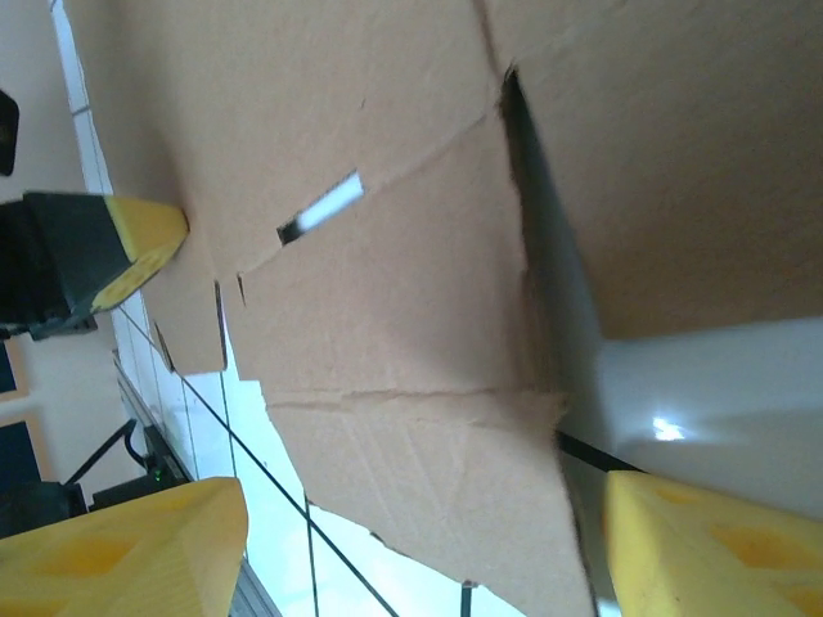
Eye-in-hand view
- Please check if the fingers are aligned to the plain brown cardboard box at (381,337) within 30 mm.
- yes
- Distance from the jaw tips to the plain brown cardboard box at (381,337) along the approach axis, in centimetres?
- 5.4 cm
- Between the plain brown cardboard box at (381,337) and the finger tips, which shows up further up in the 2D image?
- the plain brown cardboard box at (381,337)
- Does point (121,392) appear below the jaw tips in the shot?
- no
